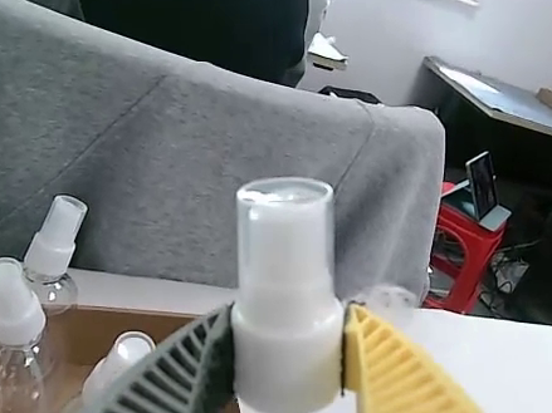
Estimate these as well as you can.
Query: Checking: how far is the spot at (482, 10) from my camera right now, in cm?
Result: The depth is 234.7 centimeters.
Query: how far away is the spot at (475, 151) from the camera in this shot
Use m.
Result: It's roughly 2.248 meters from the lens.
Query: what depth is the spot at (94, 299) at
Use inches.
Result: 18.6 inches from the camera.
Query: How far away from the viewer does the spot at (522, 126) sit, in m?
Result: It's roughly 2.067 meters from the lens.
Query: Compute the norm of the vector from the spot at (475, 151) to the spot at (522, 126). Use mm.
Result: ~224 millimeters
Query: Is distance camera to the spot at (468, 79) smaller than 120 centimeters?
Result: No
